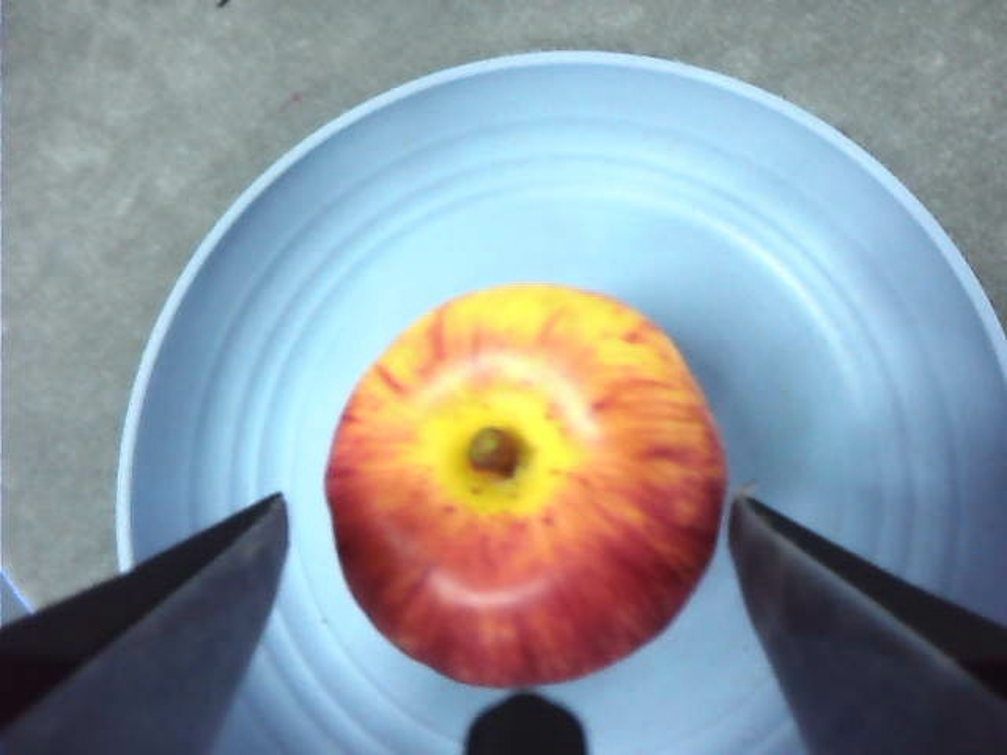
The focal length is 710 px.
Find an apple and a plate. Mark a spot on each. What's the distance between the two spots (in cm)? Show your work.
Apple: pixel (527, 480), depth ≈ 10.9 cm
Plate: pixel (820, 268), depth ≈ 17.6 cm
Gap across the image ≈ 8.5 cm
Depth gap = 17.6 - 10.9 = 6.7 cm
Distance = sqrt(gap across the image^2 + depth gap^2) = sqrt(8.5^2 + 6.7^2) = 10.8 cm
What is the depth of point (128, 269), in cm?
20.0
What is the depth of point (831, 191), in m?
0.169
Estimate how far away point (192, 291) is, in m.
0.171
